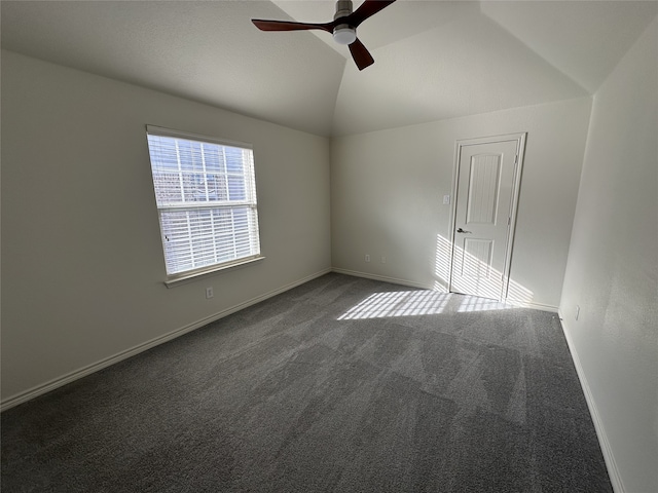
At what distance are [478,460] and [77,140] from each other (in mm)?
3327

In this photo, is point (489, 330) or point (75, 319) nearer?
point (75, 319)

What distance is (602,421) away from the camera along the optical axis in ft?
5.08

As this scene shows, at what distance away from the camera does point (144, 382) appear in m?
2.06

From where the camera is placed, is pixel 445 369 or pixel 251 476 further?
pixel 445 369

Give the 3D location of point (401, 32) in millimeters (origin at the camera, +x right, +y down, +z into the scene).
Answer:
(652, -1929, 2389)

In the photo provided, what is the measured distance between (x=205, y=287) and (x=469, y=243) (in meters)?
3.32

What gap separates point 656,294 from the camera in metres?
1.18

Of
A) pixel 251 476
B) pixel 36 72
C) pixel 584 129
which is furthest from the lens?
pixel 584 129

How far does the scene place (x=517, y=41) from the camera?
2.24 meters

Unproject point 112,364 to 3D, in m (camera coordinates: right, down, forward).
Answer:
(-1.86, 1.01, 2.28)

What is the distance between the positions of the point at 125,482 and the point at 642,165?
10.7 feet

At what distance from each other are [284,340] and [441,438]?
154 centimetres

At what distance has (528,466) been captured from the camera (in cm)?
138

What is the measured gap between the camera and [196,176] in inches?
107

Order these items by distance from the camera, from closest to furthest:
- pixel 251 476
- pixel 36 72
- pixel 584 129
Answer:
pixel 251 476
pixel 36 72
pixel 584 129

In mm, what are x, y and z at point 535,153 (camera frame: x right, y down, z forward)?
(2312, -1044, 2977)

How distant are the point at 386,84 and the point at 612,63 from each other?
189 cm

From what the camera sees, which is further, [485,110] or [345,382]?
[485,110]

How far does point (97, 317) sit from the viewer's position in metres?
2.17

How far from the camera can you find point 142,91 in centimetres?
225

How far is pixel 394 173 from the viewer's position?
3951mm

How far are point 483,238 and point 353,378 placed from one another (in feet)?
8.29
